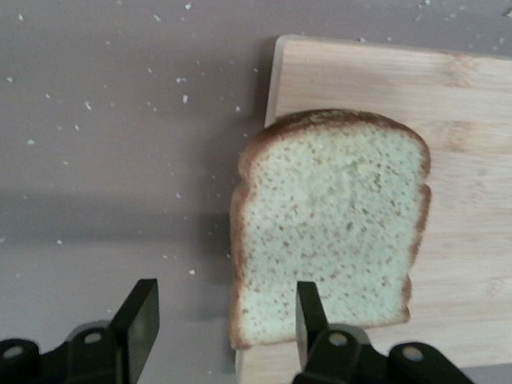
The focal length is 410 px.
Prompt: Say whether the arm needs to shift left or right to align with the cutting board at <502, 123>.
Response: right

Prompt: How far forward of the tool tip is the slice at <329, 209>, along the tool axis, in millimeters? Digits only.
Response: 52

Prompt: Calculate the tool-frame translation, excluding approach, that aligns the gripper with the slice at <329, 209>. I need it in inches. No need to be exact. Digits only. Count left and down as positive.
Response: (-2, -1)

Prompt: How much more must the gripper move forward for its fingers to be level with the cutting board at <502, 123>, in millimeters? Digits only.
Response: 75

